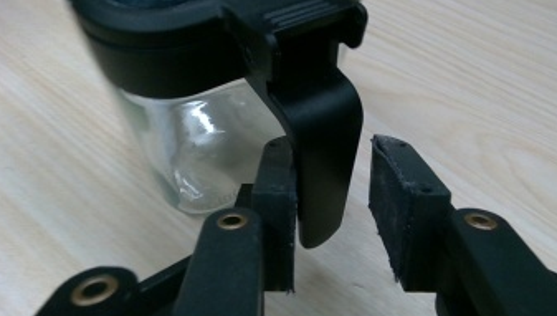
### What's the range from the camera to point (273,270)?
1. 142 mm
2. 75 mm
2

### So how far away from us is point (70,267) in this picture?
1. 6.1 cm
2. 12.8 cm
2

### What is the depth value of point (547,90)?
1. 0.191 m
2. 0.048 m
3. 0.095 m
1

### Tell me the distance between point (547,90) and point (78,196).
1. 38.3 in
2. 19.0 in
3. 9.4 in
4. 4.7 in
3

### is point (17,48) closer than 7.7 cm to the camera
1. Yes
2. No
2

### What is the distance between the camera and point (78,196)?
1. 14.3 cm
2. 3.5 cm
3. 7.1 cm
1

